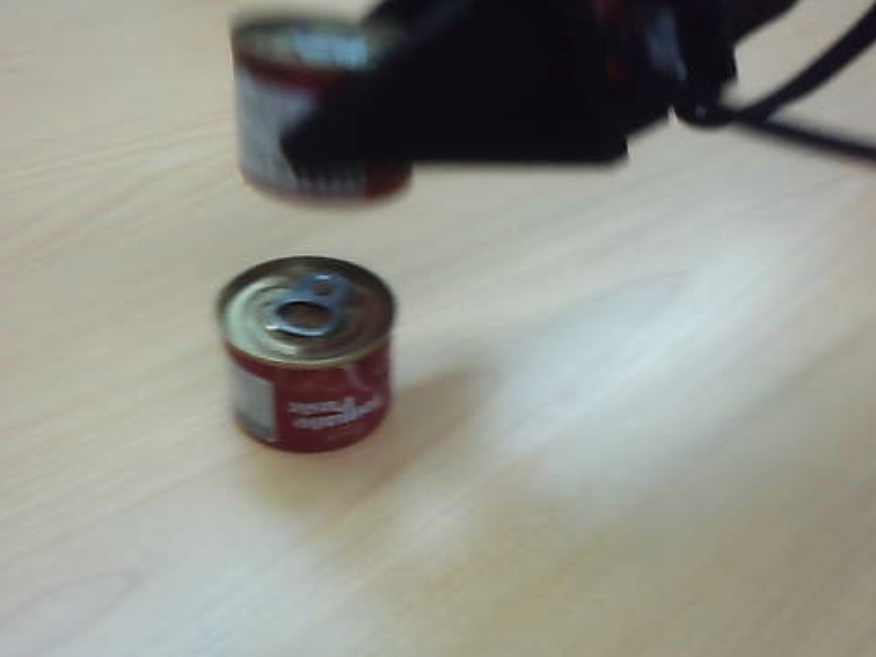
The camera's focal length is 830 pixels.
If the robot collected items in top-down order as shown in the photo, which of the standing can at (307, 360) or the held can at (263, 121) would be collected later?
the standing can
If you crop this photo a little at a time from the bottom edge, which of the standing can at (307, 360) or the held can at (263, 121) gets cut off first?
the standing can
